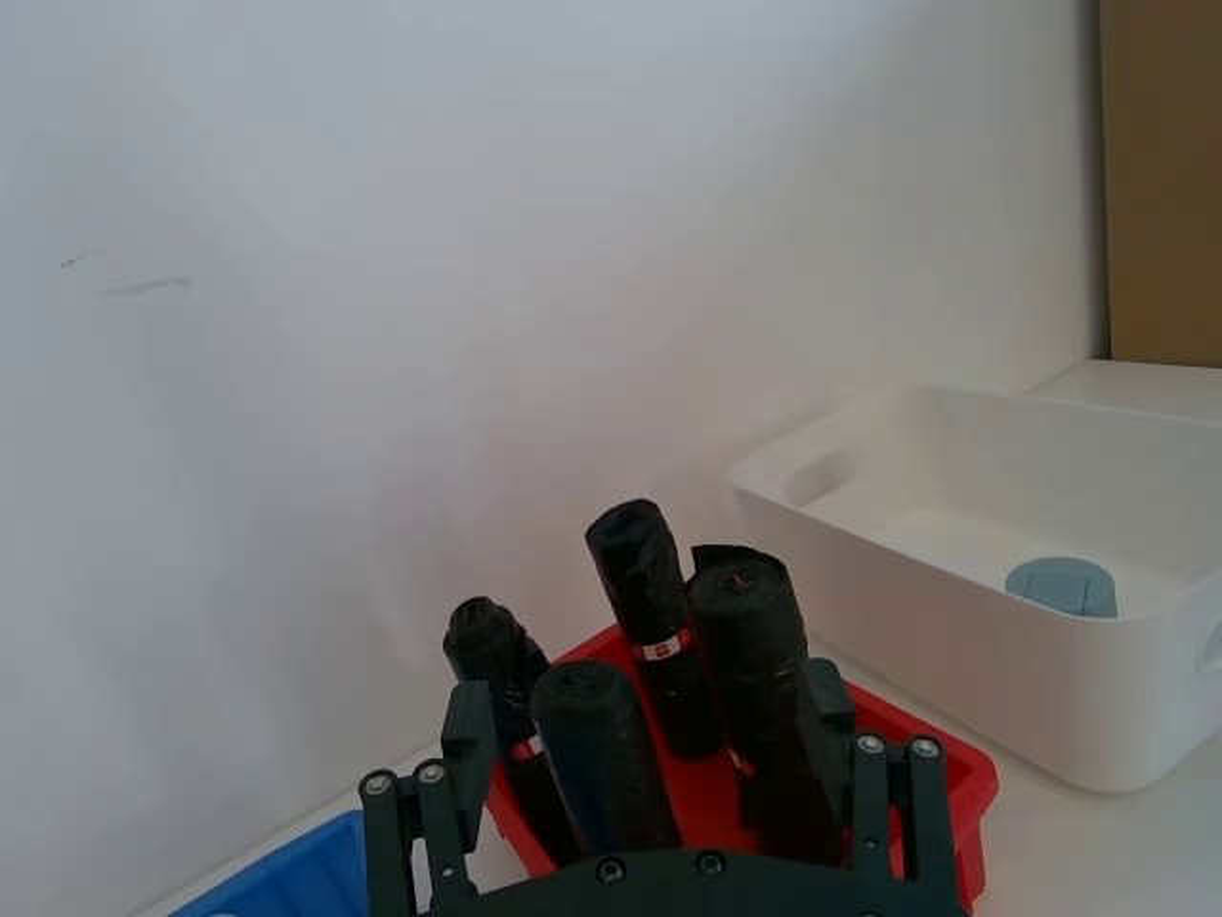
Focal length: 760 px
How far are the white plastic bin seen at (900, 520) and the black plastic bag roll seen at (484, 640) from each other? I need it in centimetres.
39.5
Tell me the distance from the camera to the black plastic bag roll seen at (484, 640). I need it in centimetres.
35.4
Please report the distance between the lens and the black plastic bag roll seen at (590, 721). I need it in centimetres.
27.5
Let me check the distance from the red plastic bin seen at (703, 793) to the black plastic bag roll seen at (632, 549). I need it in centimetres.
15.3
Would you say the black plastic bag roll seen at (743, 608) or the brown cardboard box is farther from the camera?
brown cardboard box
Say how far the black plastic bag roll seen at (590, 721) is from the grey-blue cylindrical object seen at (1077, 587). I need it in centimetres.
25.8
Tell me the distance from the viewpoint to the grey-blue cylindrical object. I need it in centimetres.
37.0
